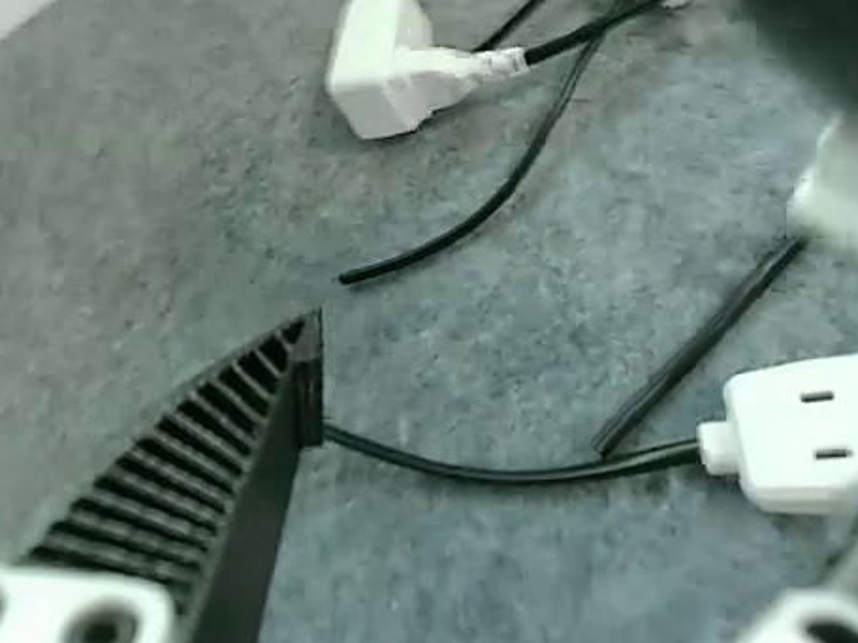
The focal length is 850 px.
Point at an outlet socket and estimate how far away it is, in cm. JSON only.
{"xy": [826, 437], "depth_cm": 17.2}
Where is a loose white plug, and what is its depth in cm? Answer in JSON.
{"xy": [382, 81], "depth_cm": 25.4}
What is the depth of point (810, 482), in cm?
17.1
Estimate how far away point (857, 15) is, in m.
0.07
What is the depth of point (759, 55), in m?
0.24
